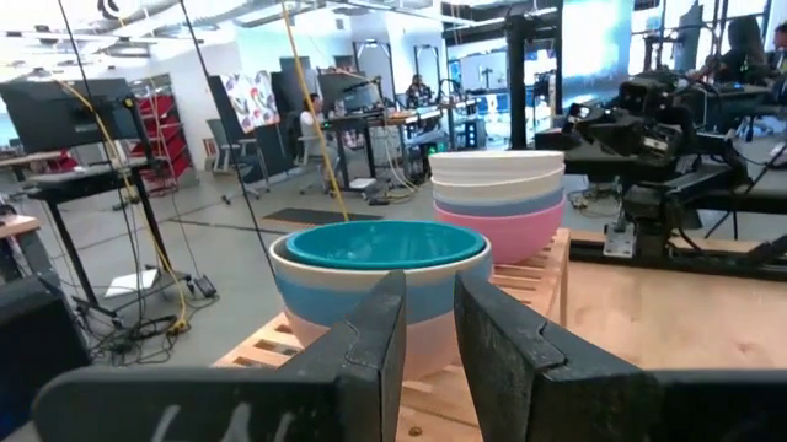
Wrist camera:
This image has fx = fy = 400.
Is the white bowl @ (x=501, y=192) at a distance of less than 0.2 m from the tips of the gripper fingers? (Y/N)
N.
How far is the pink bowl @ (x=520, y=233) from the end effector fingertips? Reply in plain English.
approx 0.330 m
how much distance between gripper fingers and the blue bowl @ (x=359, y=244)
Reply in plain English.
roughly 0.266 m
